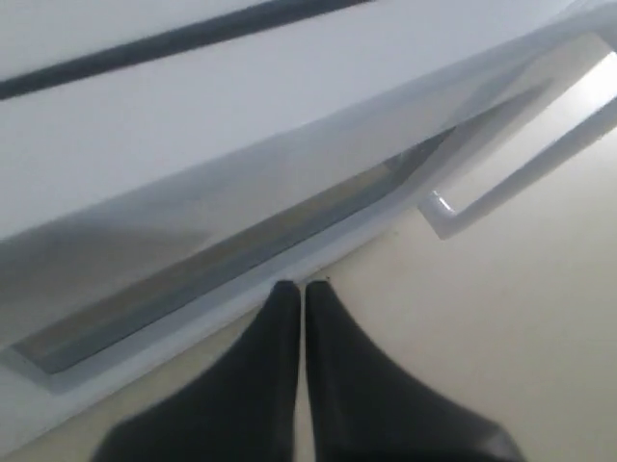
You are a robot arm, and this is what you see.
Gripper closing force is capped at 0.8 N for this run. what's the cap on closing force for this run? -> 0.8 N
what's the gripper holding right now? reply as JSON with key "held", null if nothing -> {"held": null}
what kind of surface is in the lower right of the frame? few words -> plain, pale beige surface
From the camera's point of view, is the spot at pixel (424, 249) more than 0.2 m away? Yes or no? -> yes
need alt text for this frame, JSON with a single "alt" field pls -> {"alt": "Wrist camera view of dark gripper fingers in front of a white structure with long slanted edges and a pale beige surface"}
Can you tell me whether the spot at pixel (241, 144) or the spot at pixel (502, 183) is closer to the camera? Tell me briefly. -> the spot at pixel (241, 144)
